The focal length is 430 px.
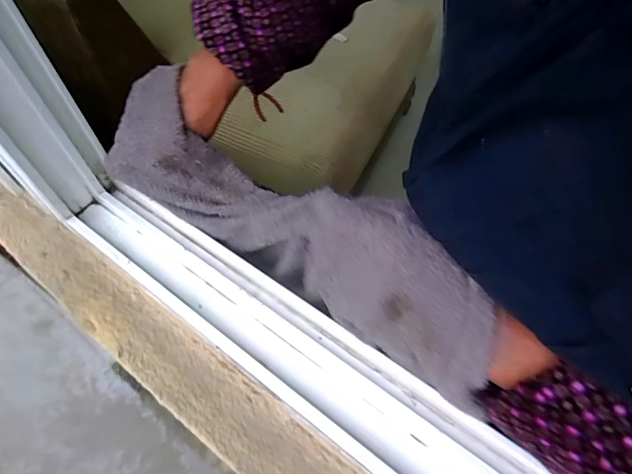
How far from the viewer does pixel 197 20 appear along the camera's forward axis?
0.337m

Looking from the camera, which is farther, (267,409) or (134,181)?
(134,181)

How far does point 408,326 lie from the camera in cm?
27.3

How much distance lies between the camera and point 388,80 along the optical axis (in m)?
1.277

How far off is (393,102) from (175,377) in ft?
3.715

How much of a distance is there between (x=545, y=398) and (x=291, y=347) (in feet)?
0.679

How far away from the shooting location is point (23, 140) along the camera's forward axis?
15.96 inches

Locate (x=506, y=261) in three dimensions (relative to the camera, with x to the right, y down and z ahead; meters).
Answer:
(0.091, 0.012, 0.208)

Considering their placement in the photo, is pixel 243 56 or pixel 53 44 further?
pixel 53 44

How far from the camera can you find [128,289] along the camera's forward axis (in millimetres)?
447

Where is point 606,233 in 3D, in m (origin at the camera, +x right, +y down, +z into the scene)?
(0.109, -0.001, 0.164)

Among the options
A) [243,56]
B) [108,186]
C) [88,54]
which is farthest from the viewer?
[88,54]

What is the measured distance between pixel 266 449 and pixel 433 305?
0.647 feet

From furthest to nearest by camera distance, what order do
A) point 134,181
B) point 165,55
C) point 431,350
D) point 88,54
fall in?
point 165,55 → point 88,54 → point 134,181 → point 431,350

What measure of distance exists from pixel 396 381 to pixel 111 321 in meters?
0.282

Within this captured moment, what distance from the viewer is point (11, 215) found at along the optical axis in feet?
1.697

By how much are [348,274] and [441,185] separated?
0.267 ft

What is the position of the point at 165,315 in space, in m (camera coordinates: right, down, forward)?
(-0.151, 0.079, 0.428)

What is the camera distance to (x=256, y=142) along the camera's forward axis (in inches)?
45.78

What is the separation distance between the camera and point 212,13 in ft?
1.087

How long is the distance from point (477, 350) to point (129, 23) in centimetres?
134.1

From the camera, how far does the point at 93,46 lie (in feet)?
3.997

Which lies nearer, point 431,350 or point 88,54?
point 431,350
